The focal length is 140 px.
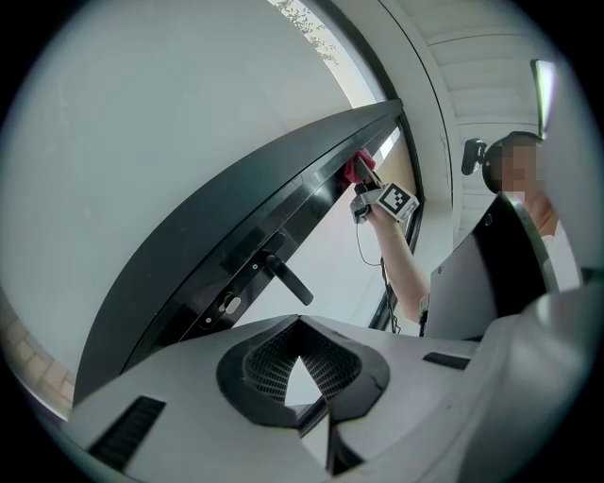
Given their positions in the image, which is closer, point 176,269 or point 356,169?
point 176,269

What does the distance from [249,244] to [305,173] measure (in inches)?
5.76

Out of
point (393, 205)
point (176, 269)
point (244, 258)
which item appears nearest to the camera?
point (176, 269)

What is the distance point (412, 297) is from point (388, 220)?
8.32 inches

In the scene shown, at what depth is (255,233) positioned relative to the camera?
7.16 inches

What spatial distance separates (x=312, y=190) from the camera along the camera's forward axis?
241 millimetres

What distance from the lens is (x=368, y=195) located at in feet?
1.08

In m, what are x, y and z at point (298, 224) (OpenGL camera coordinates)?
(-0.007, 0.023, -0.256)

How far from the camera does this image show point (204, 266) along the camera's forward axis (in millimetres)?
142

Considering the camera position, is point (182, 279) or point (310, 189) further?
point (310, 189)

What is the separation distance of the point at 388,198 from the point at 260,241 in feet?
0.96

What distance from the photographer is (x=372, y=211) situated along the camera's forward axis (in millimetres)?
345

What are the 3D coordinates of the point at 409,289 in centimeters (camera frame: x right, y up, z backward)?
(27.1, -13.2, -30.3)

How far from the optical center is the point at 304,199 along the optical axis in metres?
0.23

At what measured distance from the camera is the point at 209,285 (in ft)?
0.49

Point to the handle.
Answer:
(289, 280)

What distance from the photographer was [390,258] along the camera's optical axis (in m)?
0.33
